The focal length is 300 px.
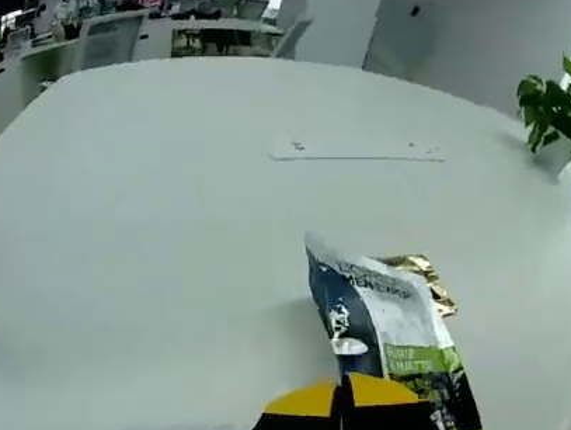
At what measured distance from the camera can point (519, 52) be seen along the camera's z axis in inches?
64.92

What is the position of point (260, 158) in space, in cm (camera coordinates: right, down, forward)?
(-3.0, -6.6, 34.2)

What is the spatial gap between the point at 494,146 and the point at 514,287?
539mm

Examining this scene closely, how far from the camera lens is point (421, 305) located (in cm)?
14.0

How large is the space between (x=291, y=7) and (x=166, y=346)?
3165 mm

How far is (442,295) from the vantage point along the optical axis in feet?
0.677

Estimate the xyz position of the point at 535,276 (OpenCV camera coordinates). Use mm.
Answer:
(276, 63, 238)

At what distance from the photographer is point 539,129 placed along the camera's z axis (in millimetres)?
609

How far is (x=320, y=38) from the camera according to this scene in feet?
7.914

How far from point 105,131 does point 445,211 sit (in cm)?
47.7

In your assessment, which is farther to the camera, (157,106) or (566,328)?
(157,106)

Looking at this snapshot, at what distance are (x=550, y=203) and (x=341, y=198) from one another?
477 millimetres

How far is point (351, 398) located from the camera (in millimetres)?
81

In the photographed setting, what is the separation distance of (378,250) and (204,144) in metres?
0.246

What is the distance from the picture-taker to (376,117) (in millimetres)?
537

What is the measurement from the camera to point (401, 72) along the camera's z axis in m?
2.962

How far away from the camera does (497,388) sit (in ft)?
0.466

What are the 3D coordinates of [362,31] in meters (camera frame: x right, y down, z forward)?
(0.682, -1.805, 2.424)

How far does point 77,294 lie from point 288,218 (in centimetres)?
18.6

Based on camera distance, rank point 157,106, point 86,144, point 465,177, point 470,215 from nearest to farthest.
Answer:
point 470,215, point 86,144, point 465,177, point 157,106

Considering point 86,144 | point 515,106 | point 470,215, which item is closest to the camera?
point 470,215

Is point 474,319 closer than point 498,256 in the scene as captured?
Yes
